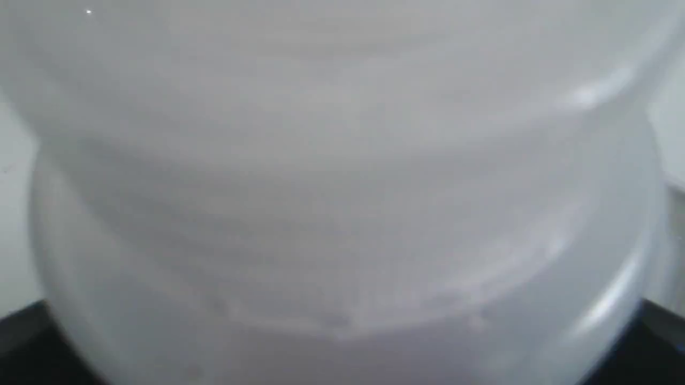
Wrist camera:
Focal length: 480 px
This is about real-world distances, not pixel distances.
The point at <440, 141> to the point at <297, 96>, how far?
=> 3.1 in
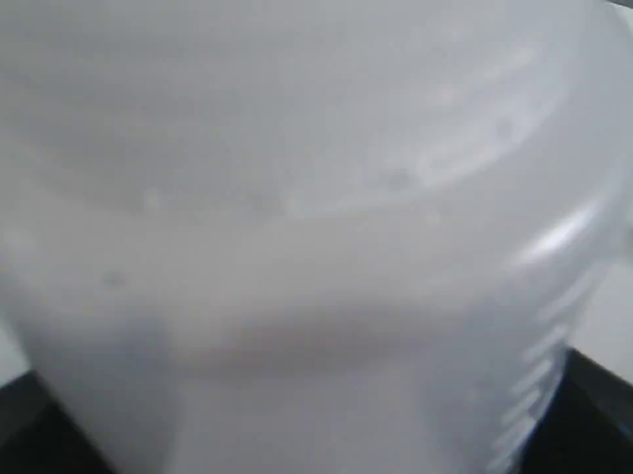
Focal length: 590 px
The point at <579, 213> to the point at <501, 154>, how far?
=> 1.8 in
